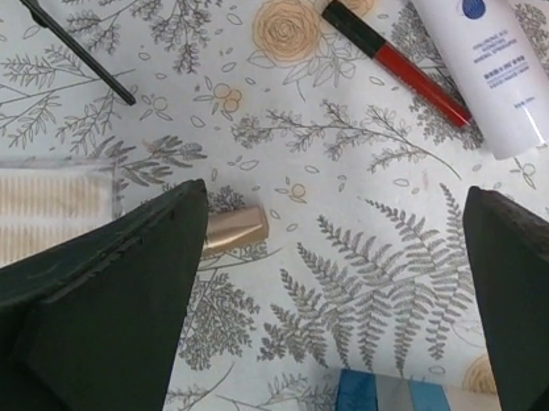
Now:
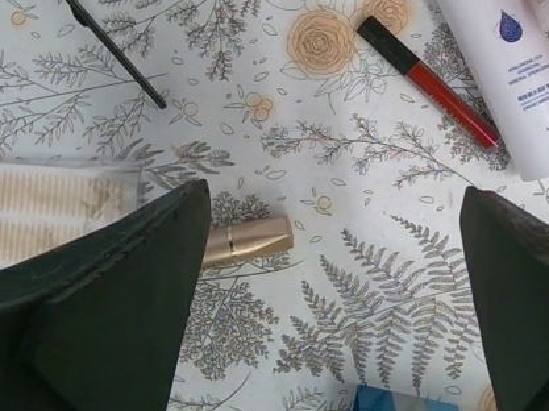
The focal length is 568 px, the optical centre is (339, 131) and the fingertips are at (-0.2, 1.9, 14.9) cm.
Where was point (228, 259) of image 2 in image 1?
[206, 251]
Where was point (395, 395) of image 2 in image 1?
[379, 378]
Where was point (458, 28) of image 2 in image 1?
[422, 7]
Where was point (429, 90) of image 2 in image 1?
[398, 71]
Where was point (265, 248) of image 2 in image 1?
[241, 238]
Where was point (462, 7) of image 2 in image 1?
out of view
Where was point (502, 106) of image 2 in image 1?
[470, 84]
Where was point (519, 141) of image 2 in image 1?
[490, 119]
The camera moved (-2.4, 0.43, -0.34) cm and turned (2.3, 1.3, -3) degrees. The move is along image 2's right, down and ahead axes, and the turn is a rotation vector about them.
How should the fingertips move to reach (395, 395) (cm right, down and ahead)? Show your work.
Same point in image 1: (379, 378)
Lens distortion: small
Corrected for the turn = (379, 378) rotated by (-2.3, -1.3, 3) degrees = (353, 407)
Parallax in x = 353 − 395 = -42 px
Pixels from centre = 353 − 339 = 14 px
Depth = (focal length × move right − pixels from centre × move ahead) / parallax = (568 × (-2.4) − 14 × (-0.34)) / (-42) = (-1363.2 − (-4.76)) / (-42) = -1358.44 / (-42) = 32.3 cm
Right of the camera = (x − centre x) × depth / focal length = (395 − 339) × 32.3 / 568 = 3.2 cm
Down from the camera = (y − centre y) × depth / focal length = (395 − 131) × 32.3 / 568 = 15.0 cm
Offset = (right, down, depth) − fingertips = (3.2, 15.0, 32.3) − (-0.2, 1.9, 14.9) = (3.4, 13.1, 17.4) cm
Is that point where the fingertips would close? no
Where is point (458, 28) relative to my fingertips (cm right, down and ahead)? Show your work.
Same point in image 1: (422, 7)
Lens distortion: small
Corrected for the turn = (422, 7) rotated by (-2.3, -1.3, 3) degrees = (414, 35)
Parallax in x = 414 − 458 = -44 px
Pixels from centre = 414 − 339 = 75 px
Depth = (focal length × move right − pixels from centre × move ahead) / parallax = (568 × (-2.4) − 75 × (-0.34)) / (-44) = (-1363.2 − (-25.5)) / (-44) = -1337.7 / (-44) = 30.4 cm
Right of the camera = (x − centre x) × depth / focal length = (458 − 339) × 30.4 / 568 = 6.4 cm
Down from the camera = (y − centre y) × depth / focal length = (28 − 131) × 30.4 / 568 = -5.5 cm
Offset = (right, down, depth) − fingertips = (6.4, -5.5, 30.4) − (-0.2, 1.9, 14.9) = (6.6, -7.4, 15.5) cm
Is that point where the fingertips would close? no
